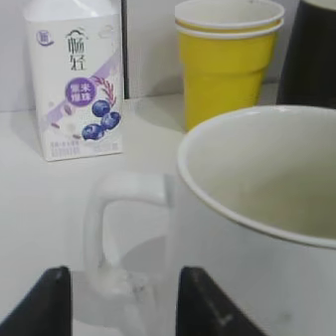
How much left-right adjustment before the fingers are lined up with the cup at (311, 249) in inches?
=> right: 1.7
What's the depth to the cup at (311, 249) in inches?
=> 4.5
